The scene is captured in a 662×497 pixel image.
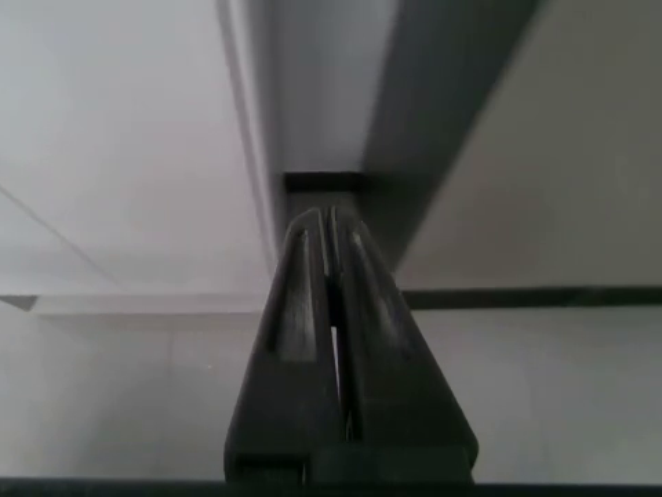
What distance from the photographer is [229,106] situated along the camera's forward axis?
0.410 m

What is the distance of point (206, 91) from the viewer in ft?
1.281

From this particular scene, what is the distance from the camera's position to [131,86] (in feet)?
1.240

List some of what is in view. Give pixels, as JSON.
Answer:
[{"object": "cabinet", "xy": [62, 164]}]

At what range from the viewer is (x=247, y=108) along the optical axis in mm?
417

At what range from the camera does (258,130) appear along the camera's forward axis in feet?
1.476

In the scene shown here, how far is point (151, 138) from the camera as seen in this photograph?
1.476 feet
